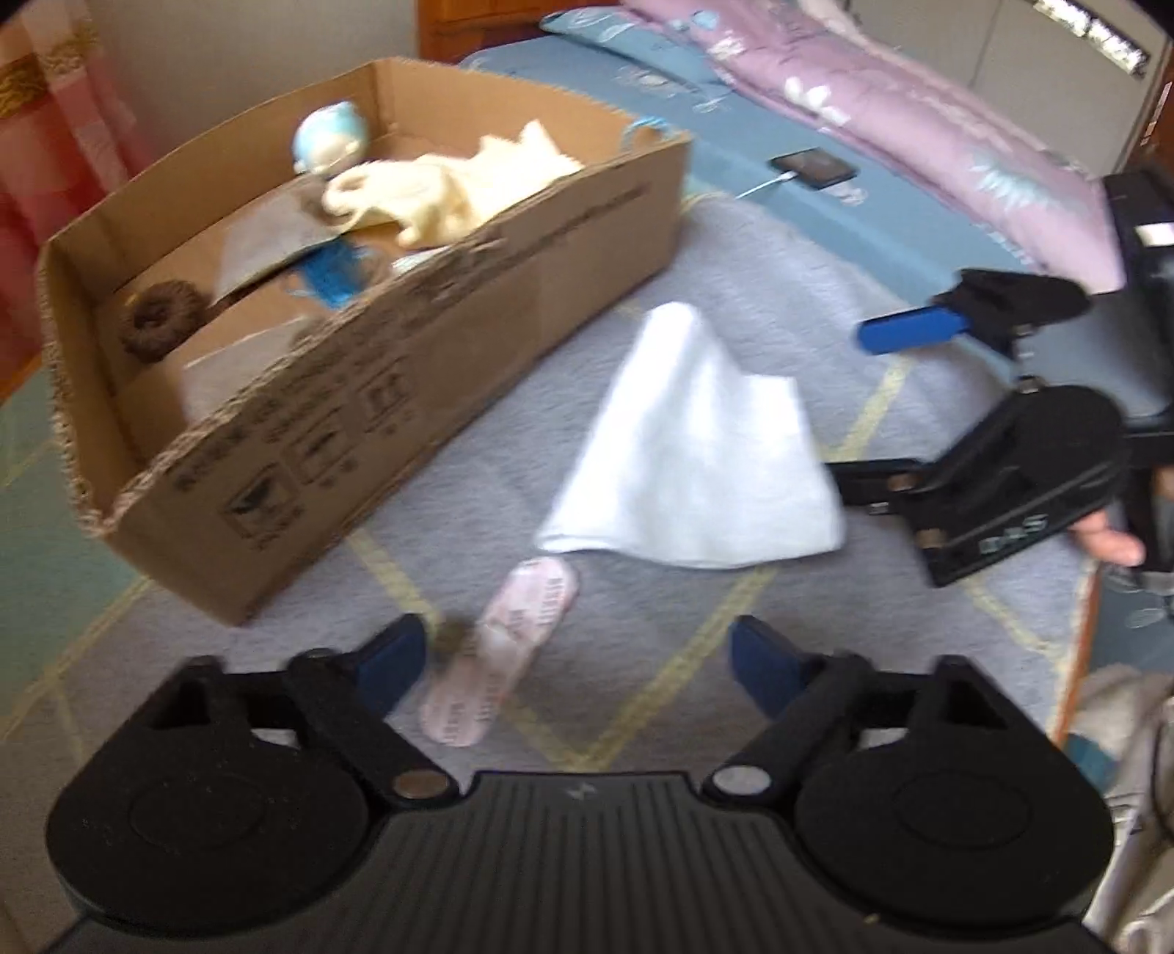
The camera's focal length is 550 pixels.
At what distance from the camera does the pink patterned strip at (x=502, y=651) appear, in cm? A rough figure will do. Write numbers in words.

seventeen centimetres

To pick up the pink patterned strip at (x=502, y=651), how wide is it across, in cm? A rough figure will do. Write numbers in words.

two centimetres

